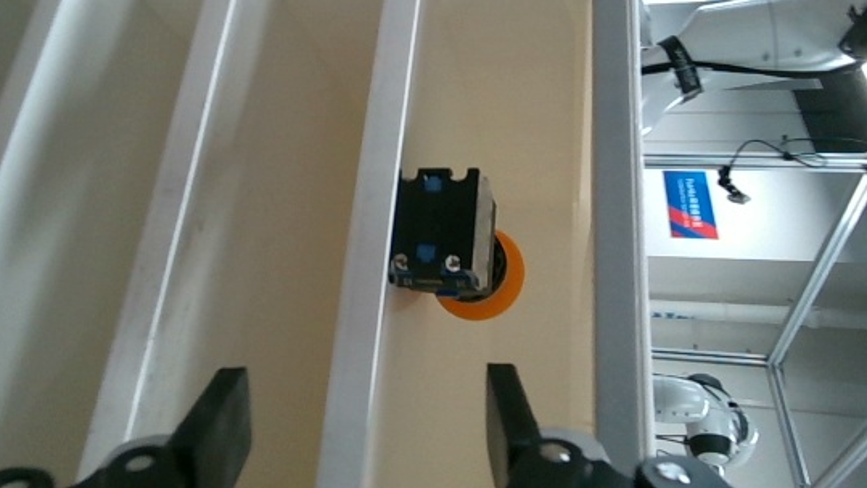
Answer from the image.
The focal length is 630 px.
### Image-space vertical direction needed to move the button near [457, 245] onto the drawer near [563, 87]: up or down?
Up

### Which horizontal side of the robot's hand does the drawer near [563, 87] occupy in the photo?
Right

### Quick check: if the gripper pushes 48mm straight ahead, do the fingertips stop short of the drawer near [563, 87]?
Yes

